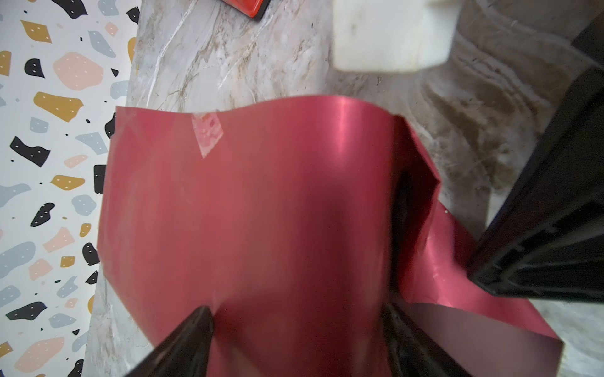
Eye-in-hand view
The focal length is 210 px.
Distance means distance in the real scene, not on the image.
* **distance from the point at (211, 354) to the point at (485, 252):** 5 in
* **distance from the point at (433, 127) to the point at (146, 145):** 7 in
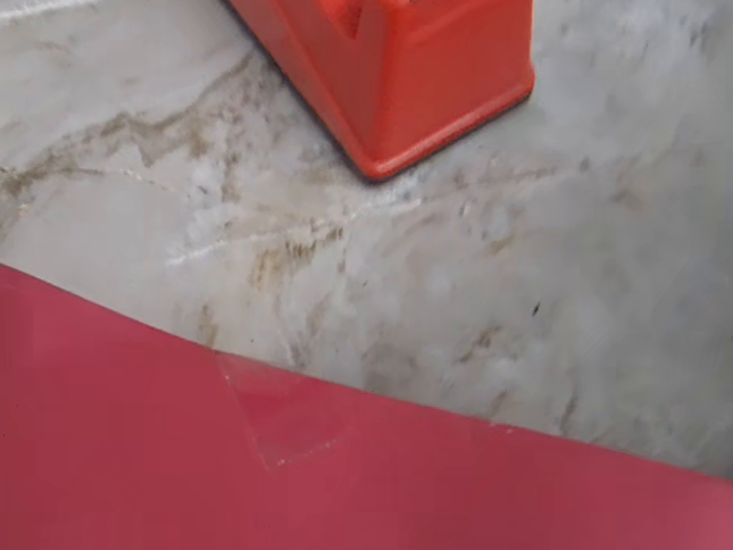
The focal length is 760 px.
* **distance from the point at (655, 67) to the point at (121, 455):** 9 in
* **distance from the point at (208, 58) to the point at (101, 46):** 2 in
